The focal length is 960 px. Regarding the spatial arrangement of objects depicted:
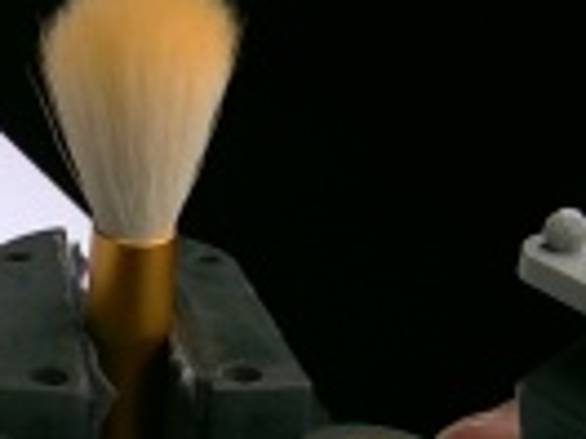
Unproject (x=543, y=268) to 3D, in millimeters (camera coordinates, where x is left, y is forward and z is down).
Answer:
(-32, 143, 7)

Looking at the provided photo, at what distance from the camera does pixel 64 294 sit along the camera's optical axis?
0.095 metres

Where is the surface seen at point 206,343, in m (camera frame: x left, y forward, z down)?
(0.008, 0.088, 0.011)

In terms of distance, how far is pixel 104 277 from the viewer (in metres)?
0.090

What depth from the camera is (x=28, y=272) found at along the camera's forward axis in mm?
98

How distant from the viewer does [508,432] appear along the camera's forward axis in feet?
0.585

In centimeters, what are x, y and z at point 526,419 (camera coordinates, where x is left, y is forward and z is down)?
(-3.3, 15.1, 2.9)

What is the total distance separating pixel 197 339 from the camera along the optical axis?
89 mm

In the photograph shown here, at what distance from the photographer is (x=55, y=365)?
0.081m

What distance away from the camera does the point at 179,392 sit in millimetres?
87

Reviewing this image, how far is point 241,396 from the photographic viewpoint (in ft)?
0.266

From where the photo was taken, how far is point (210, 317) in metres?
0.093
